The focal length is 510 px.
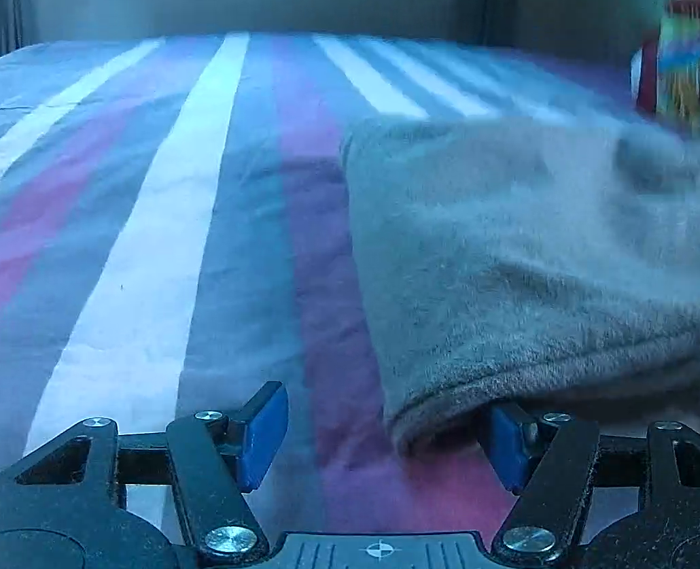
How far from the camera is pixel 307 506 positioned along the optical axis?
0.434 feet

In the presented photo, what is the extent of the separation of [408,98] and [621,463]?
0.58 metres

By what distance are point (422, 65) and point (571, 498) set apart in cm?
84.0

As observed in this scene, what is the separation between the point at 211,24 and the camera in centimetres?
152.8

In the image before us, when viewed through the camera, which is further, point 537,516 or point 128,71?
point 128,71

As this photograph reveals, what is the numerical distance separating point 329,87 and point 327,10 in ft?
4.11

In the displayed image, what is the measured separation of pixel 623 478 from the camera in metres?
0.08

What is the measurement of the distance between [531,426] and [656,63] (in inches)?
40.16

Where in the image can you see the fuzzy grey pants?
(550, 262)

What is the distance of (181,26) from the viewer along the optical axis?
150.1 centimetres

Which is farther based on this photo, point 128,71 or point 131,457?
point 128,71

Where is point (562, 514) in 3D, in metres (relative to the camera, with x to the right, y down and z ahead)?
(0.031, 0.035, 0.065)

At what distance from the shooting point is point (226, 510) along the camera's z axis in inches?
2.76

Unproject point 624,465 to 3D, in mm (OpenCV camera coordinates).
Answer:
(52, 36, 82)

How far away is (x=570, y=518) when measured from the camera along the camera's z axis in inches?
2.50

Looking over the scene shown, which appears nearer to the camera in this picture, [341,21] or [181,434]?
[181,434]

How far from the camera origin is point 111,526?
61 millimetres

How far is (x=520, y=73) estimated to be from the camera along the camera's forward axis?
84.5 centimetres

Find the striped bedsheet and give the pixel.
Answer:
(142,208)
